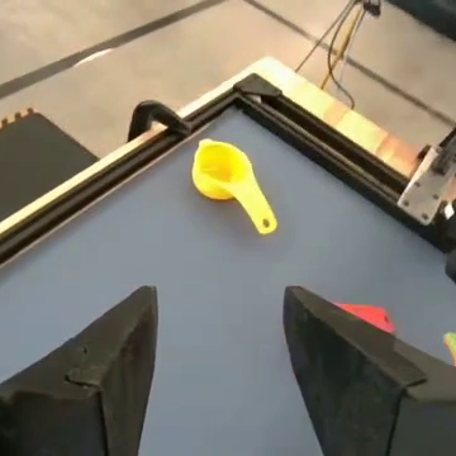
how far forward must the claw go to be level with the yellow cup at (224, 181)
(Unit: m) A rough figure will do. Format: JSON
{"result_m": 0.40}
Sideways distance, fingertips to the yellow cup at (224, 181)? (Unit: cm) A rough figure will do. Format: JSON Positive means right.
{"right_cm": 4}
